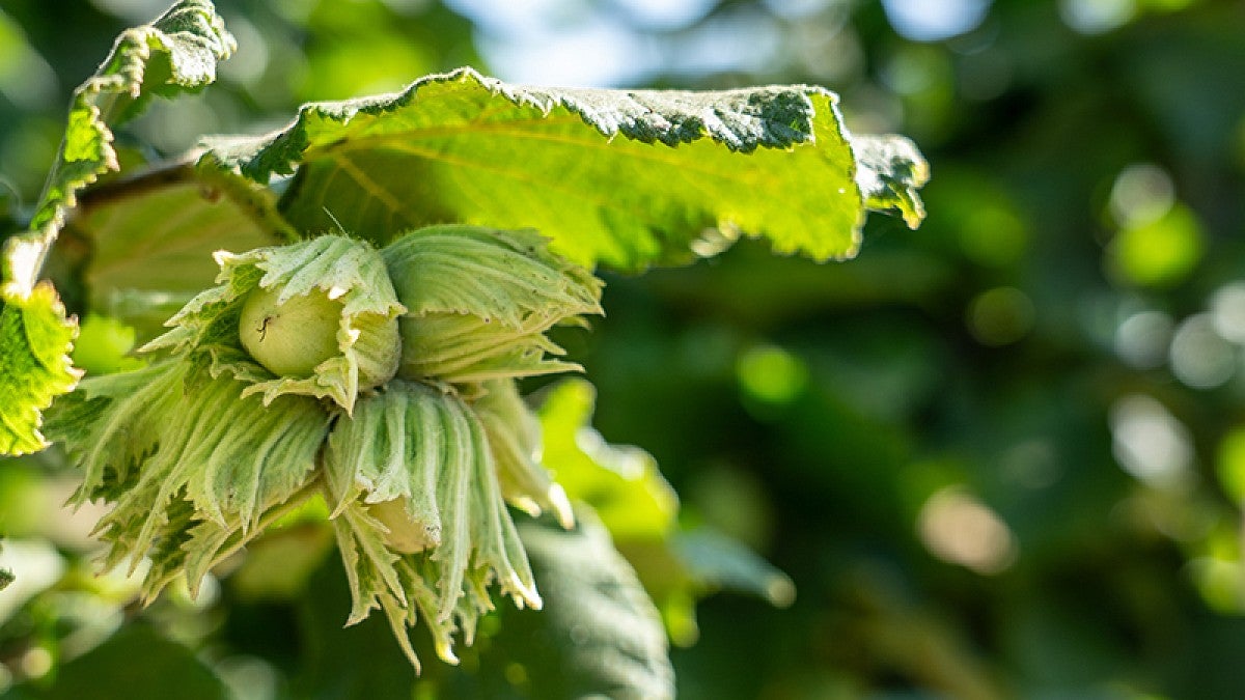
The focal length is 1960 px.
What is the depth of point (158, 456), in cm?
25.2
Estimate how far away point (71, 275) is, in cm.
31.1
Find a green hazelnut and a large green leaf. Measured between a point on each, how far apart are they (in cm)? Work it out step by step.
Green hazelnut: pixel (291, 330), depth ≈ 24.7 cm
Large green leaf: pixel (590, 168), depth ≈ 29.0 cm
Difference in the image plane ≈ 4.4 cm
Depth difference = 29.0 − 24.7 = 4.3 cm
Straight-line distance = √(difference in the image plane² + depth difference²) = √(4.4² + 4.3²) = 6.2 cm
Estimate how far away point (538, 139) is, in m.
0.283
